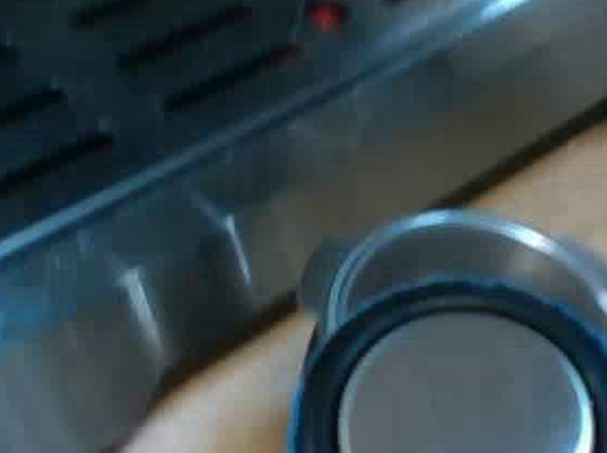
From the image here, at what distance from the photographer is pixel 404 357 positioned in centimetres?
9.4

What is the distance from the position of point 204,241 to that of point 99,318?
0.084ft

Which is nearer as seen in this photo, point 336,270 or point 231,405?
point 336,270

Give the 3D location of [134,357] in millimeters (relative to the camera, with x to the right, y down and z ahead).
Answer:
(-32, 25, 257)

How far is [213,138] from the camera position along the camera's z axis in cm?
26.6

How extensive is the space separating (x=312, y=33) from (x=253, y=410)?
0.273ft

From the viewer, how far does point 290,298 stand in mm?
314

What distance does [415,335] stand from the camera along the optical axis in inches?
3.75

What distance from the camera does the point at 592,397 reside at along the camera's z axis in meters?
0.09

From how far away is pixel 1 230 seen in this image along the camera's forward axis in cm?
24.5

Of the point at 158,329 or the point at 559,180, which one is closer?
the point at 158,329

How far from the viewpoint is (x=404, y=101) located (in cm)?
28.6

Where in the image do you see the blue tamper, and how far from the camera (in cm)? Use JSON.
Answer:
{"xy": [463, 438], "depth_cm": 9.1}

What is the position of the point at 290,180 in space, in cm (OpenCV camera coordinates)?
(-0.3, -0.9, 26.9)

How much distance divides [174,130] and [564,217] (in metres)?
0.12

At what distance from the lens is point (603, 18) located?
0.32 metres

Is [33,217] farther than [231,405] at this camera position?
No
